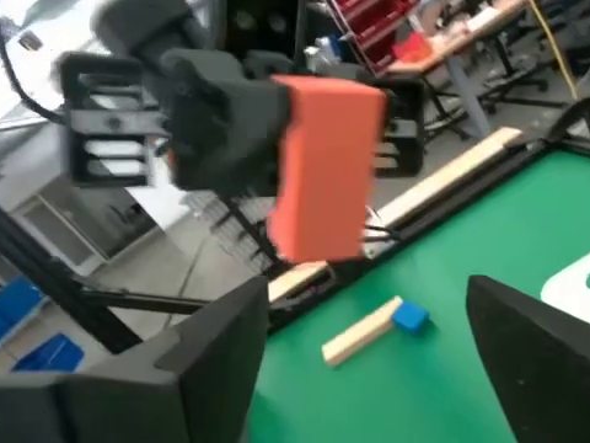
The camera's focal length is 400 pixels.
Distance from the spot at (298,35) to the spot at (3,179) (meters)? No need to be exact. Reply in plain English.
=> The segment joining the spot at (3,179) and the spot at (298,35) has a length of 5.1 m.
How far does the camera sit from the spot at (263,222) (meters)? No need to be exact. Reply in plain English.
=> The camera sees the spot at (263,222) at a depth of 2.6 m.
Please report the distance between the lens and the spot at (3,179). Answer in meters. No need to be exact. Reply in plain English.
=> The spot at (3,179) appears at a camera distance of 4.3 m.
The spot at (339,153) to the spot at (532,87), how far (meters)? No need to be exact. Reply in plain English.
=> From the spot at (339,153) to the spot at (532,87) it is 3.3 m.
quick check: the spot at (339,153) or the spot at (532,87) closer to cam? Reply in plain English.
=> Weighing the spot at (339,153) against the spot at (532,87) for camera distance, the nearer is the spot at (339,153).
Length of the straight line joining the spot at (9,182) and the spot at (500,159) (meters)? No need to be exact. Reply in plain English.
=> distance from the spot at (9,182) to the spot at (500,159) is roughly 5.0 m
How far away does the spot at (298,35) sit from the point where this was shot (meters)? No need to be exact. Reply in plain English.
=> In this image, the depth of the spot at (298,35) is roughly 0.2 m.
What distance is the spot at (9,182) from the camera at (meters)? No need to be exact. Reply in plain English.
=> The distance between the lens and the spot at (9,182) is 4.3 m.
